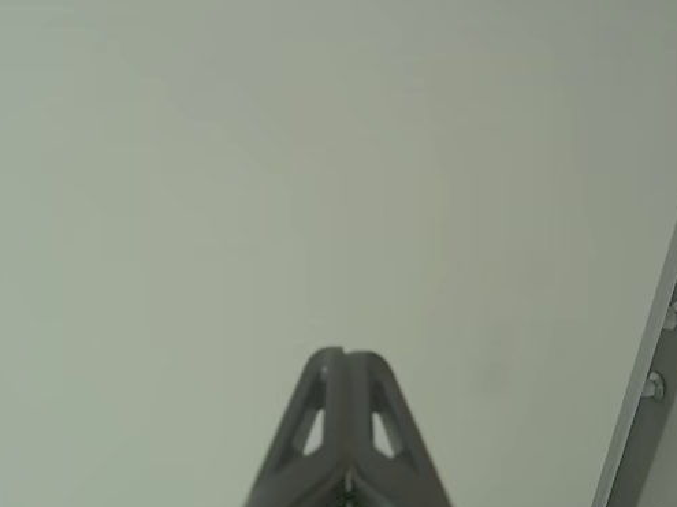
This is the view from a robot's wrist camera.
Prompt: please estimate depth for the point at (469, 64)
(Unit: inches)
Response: 24.6in

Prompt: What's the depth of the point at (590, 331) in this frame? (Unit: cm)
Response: 75.3cm

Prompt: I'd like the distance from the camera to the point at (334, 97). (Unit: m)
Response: 0.624m

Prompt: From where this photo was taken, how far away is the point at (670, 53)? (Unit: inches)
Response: 25.1in

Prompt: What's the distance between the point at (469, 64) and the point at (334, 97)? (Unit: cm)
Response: 12.5cm

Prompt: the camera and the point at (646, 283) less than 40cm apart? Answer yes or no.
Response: no

